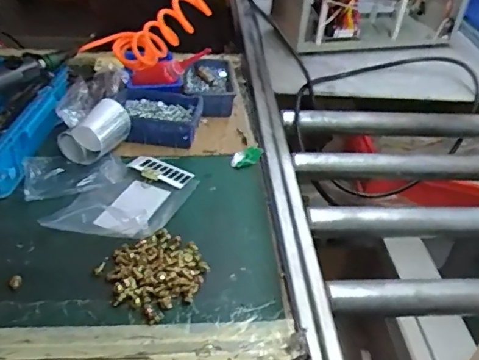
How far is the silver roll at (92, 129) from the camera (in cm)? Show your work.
Opposite edges: (66, 158), (125, 109)
Actual size ≈ 11.8 cm
Size in the image = sqrt((125 - 66)^2 + (158 - 109)^2) = 77 px
Focal length ≈ 490 px
Depth = focal length * actual size / size in the image = 490 * 11.8 / 77 = 75.1 cm
